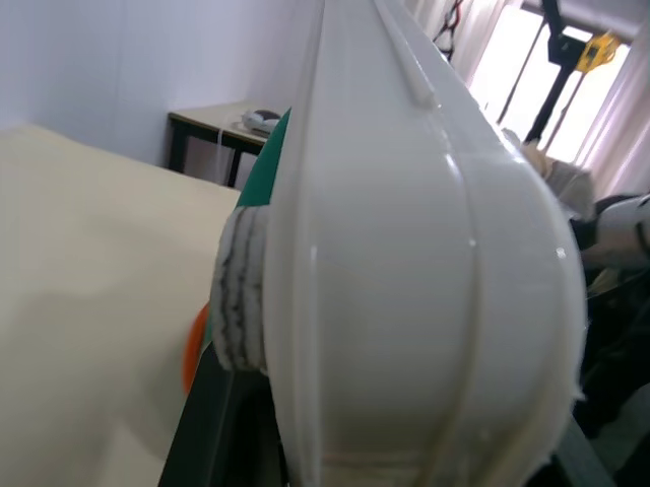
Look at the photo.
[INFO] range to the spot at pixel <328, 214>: 5.9 cm
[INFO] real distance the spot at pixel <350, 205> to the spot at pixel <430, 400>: 3.2 cm
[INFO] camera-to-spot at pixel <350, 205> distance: 6.0 cm
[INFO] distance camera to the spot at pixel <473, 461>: 6.5 cm
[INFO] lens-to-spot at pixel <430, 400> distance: 6.0 cm
